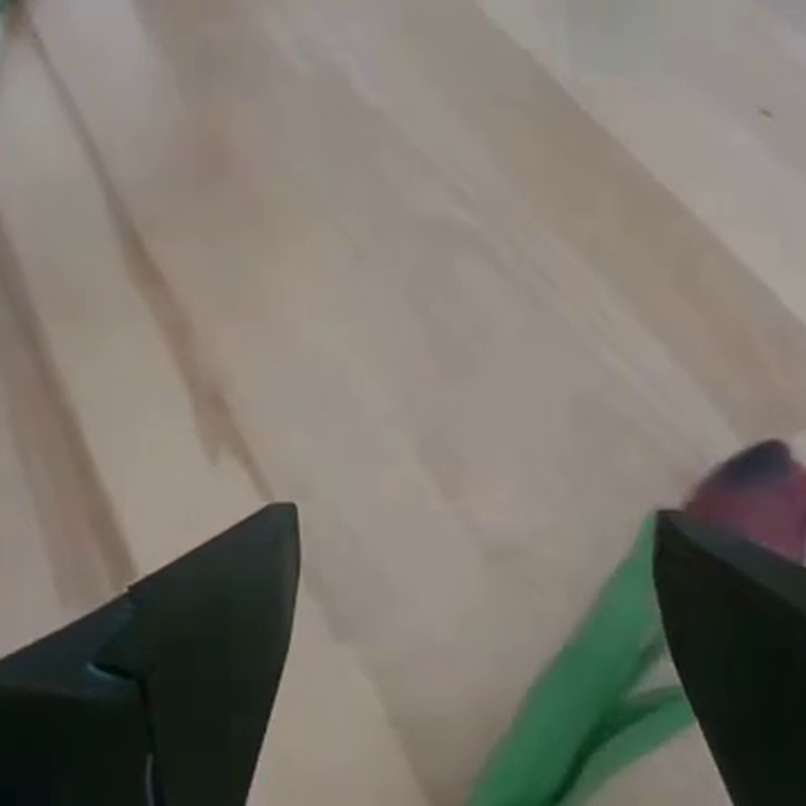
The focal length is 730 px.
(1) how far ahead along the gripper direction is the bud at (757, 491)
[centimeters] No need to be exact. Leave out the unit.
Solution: 8
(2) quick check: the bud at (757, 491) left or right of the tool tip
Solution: right
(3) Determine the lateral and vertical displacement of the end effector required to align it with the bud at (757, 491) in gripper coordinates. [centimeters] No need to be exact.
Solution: right by 8, down by 3
